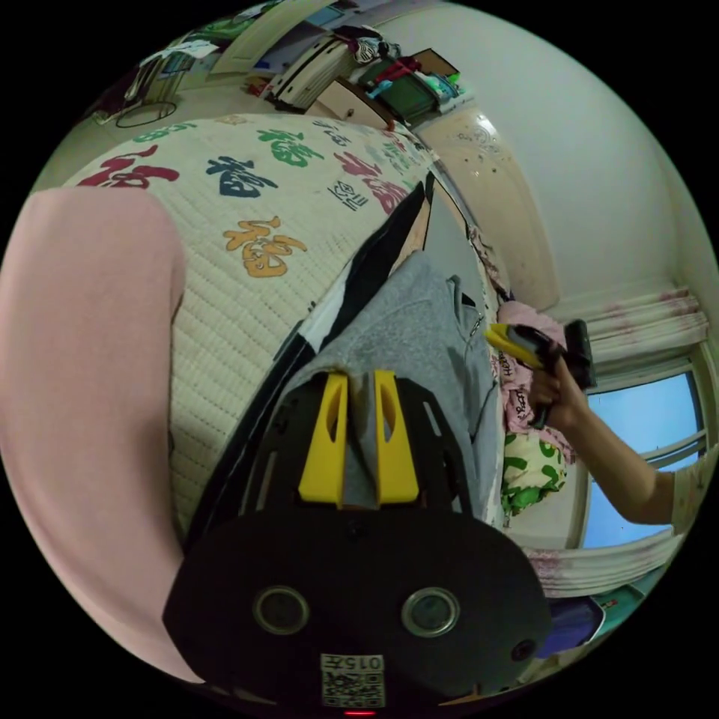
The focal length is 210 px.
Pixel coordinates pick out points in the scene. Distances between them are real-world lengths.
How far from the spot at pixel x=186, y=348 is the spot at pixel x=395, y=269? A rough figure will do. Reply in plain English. A straight line from the spot at pixel x=395, y=269 to the spot at pixel x=186, y=348 would be 33 cm long.
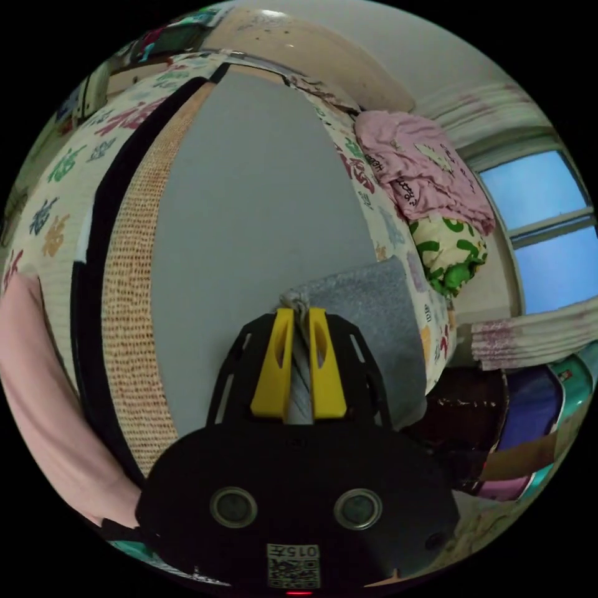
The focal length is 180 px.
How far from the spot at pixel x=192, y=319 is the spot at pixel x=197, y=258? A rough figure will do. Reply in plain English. A straight line from the spot at pixel x=197, y=258 to the spot at pixel x=192, y=319 would be 9 cm long.
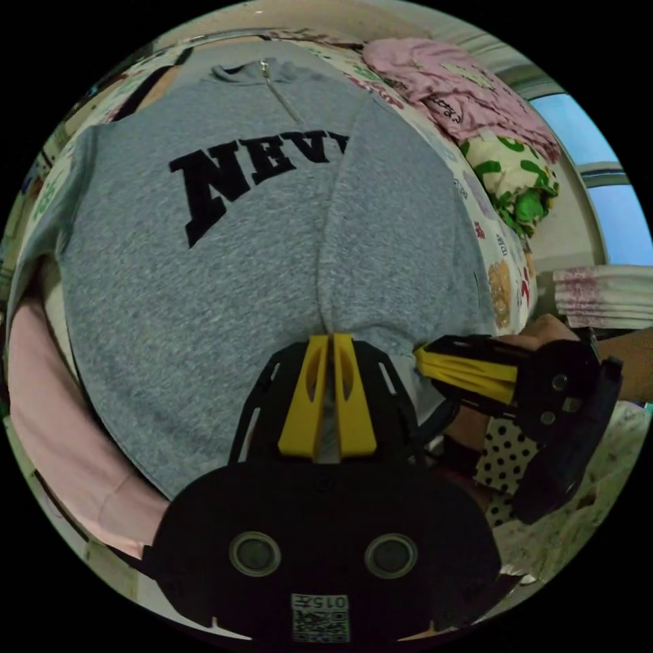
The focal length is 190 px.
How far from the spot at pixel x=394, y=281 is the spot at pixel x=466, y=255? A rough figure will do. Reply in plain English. A straight line from the spot at pixel x=466, y=255 to the spot at pixel x=394, y=281 would be 25 cm long.
